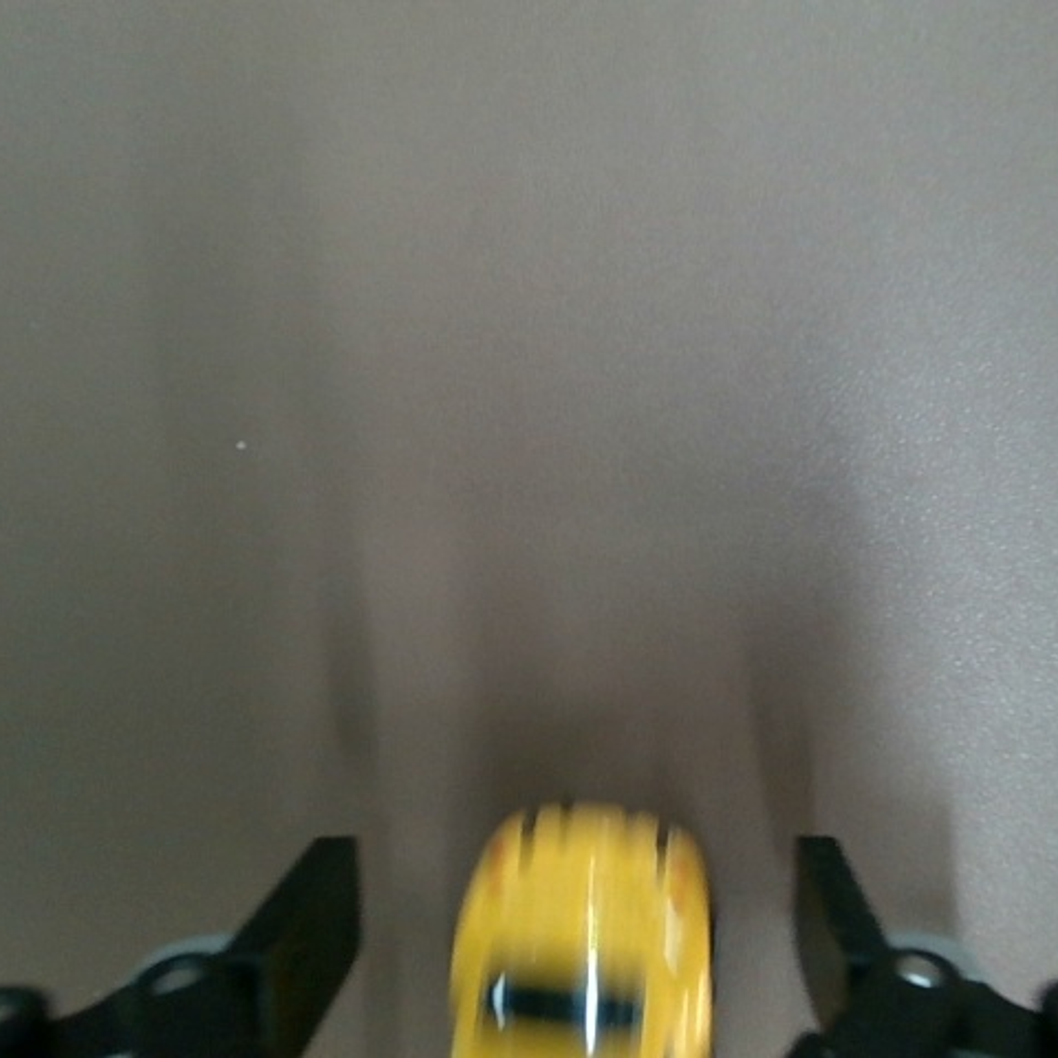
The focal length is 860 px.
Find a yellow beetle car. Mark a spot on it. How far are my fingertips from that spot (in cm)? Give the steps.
Where the fingertips would meet: at (577, 861), depth ~ 16.4 cm
Yellow beetle car: at (583, 946), depth ~ 13.6 cm
Ahead = object depth - fingertip depth = 13.6 - 16.4 = -2.8 cm
Right of the fingertips ~ 0.3 cm
Down from the fingertips ~ 0.3 cm
Straight-line distance = sqrt(ahead**2 + right**2 + down**2) = sqrt((-2.8)**2 + 0.3**2 + 0.3**2) = 2.8 cm
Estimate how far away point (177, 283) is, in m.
0.179
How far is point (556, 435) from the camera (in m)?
0.165
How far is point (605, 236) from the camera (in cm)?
16.5
